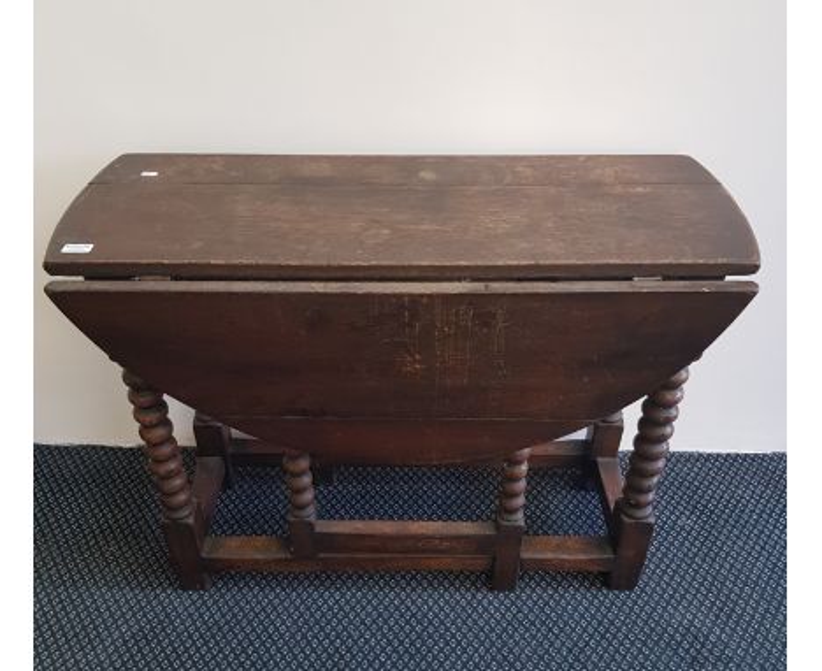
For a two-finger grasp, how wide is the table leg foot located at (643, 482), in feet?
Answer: About 0.2 feet, judging by the image.
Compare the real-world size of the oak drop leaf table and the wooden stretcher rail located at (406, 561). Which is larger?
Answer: The oak drop leaf table, in real size.
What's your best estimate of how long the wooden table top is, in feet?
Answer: Roughly 3.6 feet.
